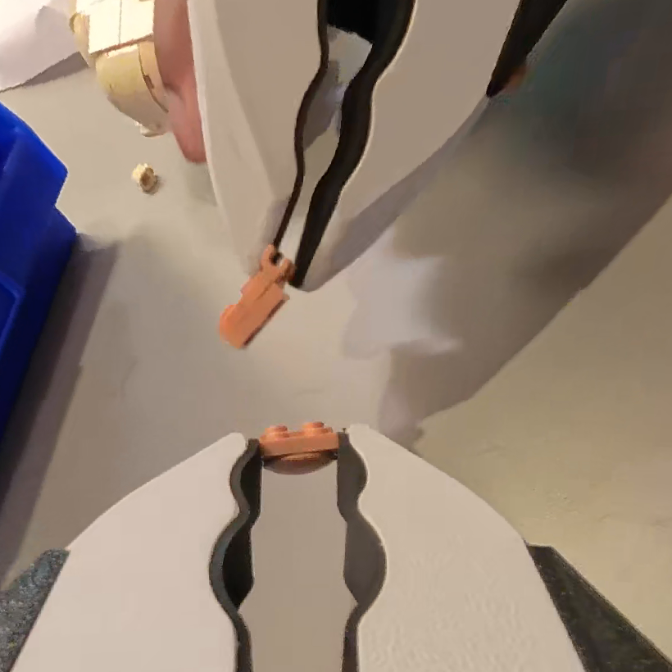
### How long would a straight line from the spot at (341, 351) to the spot at (595, 374) be (inches)? Tell me briefly.
approx 3.1 inches

### Out of the spot at (449, 551) and the spot at (595, 374), which is closer in? Answer in a sentence.
The closer one is the spot at (449, 551).

### Give me the direct distance from the spot at (617, 104) to the spot at (475, 560). (in inches) Tell me briefly.
Looks like 7.0 inches.

### Which of these two is further from the camera: the spot at (617, 104), the spot at (637, 469)? Answer in a sentence.
It's the spot at (617, 104).

### Measure the spot at (642, 169) to the spot at (449, 551), straight line. (in inches) Tell me briefly.
~6.1 inches

### How far away from the viewer does the spot at (475, 560) sit (inches)? Answer in a sentence.
The spot at (475, 560) sits about 3.5 inches away.

